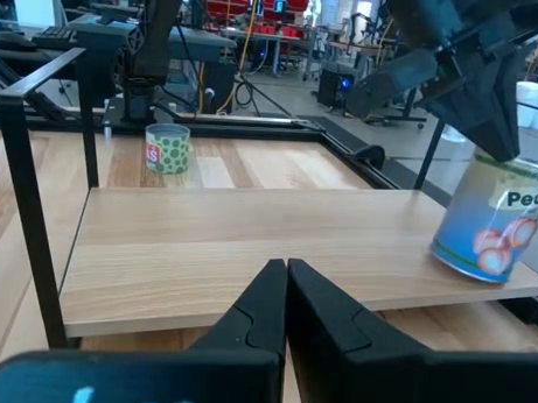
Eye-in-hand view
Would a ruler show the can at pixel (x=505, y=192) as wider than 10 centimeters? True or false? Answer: false
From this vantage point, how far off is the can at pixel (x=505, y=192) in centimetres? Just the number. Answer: 30
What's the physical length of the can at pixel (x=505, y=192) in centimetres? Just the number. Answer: 11
